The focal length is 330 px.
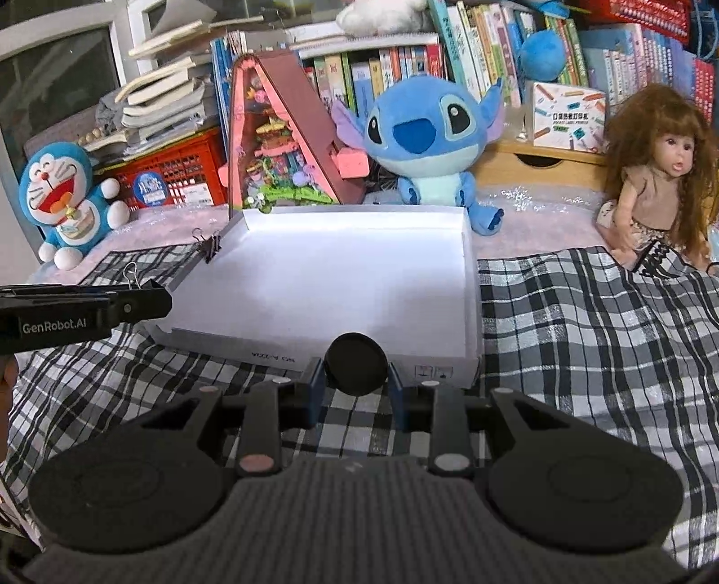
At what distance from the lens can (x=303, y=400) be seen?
0.095 m

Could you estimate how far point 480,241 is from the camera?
0.370 m

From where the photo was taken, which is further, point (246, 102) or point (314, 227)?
point (314, 227)

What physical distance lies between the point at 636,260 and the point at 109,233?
2.837 feet

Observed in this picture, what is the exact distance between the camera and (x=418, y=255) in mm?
351

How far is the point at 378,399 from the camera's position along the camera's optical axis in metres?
0.227

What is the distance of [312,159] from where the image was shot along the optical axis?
37.6 centimetres

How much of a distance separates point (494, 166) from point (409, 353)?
1.040 feet

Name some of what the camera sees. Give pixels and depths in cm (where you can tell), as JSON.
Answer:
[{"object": "doll", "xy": [660, 179]}, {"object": "Doraemon plush", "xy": [62, 197]}, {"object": "black round disc", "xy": [355, 362], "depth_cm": 15.2}, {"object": "black-and-white plaid cloth", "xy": [607, 342], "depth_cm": 22.5}]

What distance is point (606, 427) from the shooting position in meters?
0.173

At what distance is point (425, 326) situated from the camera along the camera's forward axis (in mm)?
276

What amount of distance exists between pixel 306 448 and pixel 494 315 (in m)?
0.191

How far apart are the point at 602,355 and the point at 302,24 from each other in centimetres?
80.9

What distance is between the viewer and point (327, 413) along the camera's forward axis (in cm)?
22.3

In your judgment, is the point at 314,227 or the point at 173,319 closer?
the point at 173,319

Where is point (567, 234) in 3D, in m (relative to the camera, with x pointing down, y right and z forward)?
(-0.065, 0.265, 0.357)

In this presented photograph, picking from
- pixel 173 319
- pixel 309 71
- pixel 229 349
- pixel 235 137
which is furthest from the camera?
pixel 309 71

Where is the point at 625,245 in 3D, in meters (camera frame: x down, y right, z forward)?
(-0.049, 0.320, 0.300)
